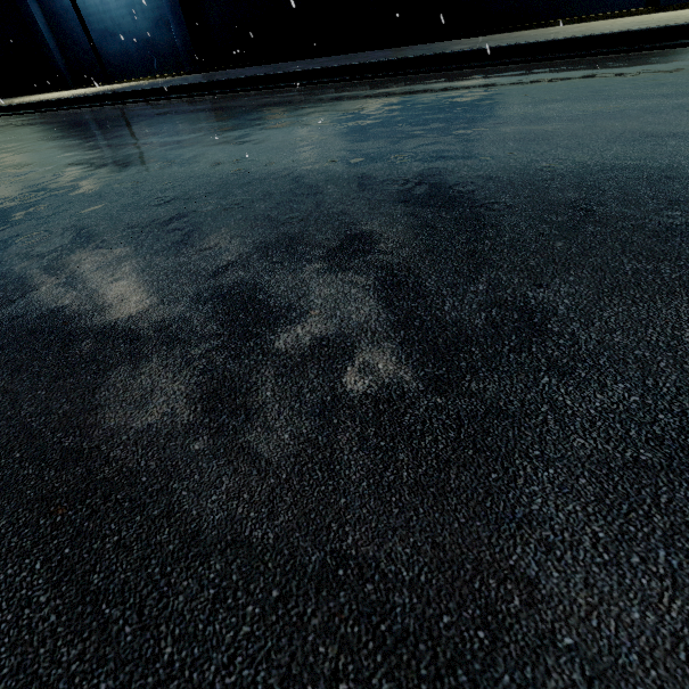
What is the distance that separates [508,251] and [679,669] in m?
1.47

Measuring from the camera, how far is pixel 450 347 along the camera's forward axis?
1.23 m

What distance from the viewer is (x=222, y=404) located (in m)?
1.16

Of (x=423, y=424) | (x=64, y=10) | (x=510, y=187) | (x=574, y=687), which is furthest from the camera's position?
(x=64, y=10)

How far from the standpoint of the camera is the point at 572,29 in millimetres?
8919

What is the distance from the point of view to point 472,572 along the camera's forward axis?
2.35 feet

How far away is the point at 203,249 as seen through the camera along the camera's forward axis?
211 centimetres

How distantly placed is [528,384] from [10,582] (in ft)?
4.53

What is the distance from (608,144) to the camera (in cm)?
268

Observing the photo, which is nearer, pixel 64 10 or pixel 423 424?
pixel 423 424

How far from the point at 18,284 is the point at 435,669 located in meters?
2.61

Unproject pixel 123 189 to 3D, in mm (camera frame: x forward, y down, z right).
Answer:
(3395, -1413, -2018)

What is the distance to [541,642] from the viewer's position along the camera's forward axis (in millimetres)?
621

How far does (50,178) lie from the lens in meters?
4.18

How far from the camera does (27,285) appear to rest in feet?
6.70

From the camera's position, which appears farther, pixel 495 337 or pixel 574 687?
pixel 495 337

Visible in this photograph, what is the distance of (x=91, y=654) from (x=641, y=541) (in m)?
1.10

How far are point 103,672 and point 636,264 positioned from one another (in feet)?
6.67

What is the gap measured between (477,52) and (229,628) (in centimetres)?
980

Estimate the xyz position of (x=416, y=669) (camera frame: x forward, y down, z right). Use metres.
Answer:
(0.62, 0.56, 0.12)

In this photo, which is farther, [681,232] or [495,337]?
[681,232]

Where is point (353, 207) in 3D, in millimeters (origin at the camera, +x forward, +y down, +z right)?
(2331, -865, 60)

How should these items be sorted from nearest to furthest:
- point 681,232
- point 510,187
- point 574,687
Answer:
point 574,687 → point 681,232 → point 510,187
